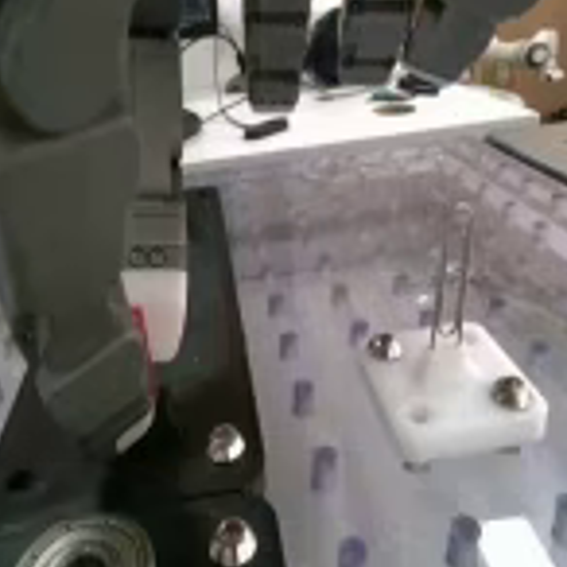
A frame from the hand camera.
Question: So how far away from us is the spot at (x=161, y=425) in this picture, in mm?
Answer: 137

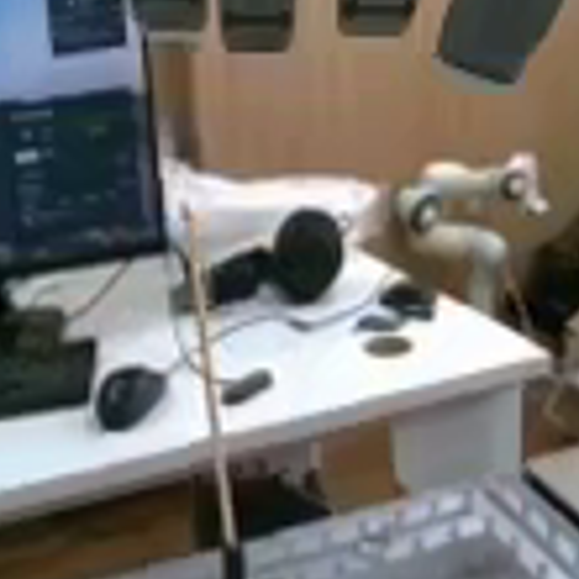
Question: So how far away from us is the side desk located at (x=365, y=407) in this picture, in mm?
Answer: 795

